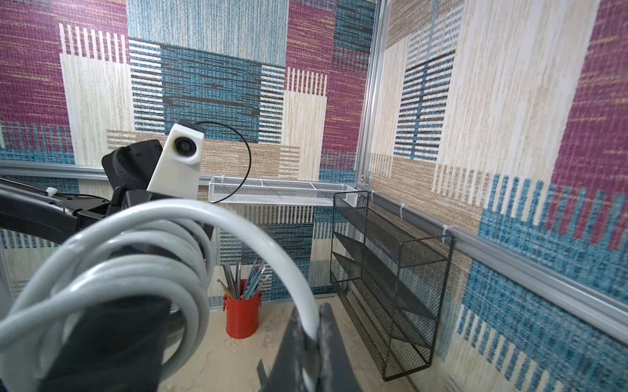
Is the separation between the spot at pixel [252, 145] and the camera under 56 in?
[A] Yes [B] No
[A]

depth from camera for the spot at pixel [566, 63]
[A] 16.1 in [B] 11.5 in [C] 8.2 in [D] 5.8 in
[B]

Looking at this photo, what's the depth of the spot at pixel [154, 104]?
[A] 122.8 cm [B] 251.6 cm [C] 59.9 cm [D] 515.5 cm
[C]

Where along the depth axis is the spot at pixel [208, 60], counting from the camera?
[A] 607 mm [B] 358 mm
[A]

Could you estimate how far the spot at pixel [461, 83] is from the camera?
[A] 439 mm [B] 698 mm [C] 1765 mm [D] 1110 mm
[A]

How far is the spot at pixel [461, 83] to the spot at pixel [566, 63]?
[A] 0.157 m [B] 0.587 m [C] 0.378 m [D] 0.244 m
[A]

